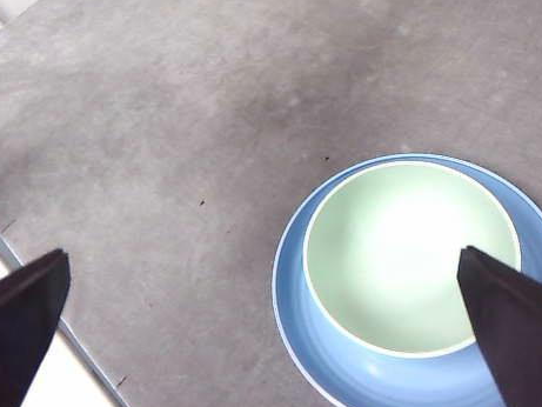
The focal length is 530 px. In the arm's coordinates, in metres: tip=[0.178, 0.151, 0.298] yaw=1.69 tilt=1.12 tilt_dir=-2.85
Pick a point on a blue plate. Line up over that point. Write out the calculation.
Blue plate: at (373, 385)
Where the gripper would land: below the picture
Offset right in the picture ≈ -0.013 m
Offset up in the picture ≈ 0.051 m
Picture right, in the arm's axes = (cos(yaw), sin(yaw)) = (cos(1.69), sin(1.69)) = (-0.119, 0.993)
Picture up, in the arm's axes = (-sin(yaw), cos(yaw)) = (-0.993, -0.119)
Move = offset right × picture right + offset up × picture up = -0.013 × (-0.119, 0.993) + 0.051 × (-0.993, -0.119) = (-0.049, -0.019) m
New position = tip + move = (0.178, 0.151) + (-0.049, -0.019) = (0.129, 0.132) m
Length of the move = √((-0.049)² + (-0.019)²) = 0.053 m
Already lined up (within 0.02 m)? 0.053 ≥ 0.02, so no
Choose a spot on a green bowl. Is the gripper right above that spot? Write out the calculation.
Green bowl: at (388, 233)
Where the gripper would land: below the picture
Offset right in the picture ≈ 0.015 m
Offset up in the picture ≈ 0.157 m
Picture right, in the arm's axes = (cos(yaw), sin(yaw)) = (cos(1.69), sin(1.69)) = (-0.119, 0.993)
Picture up, in the arm's axes = (-sin(yaw), cos(yaw)) = (-0.993, -0.119)
Move = offset right × picture right + offset up × picture up = 0.015 × (-0.119, 0.993) + 0.157 × (-0.993, -0.119) = (-0.158, -0.004) m
New position = tip + move = (0.178, 0.151) + (-0.158, -0.004) = (0.020, 0.147) m
Length of the move = √((-0.158)² + (-0.004)²) = 0.158 m
Lined up (within 0.02 m)? 0.158 ≥ 0.02, so no
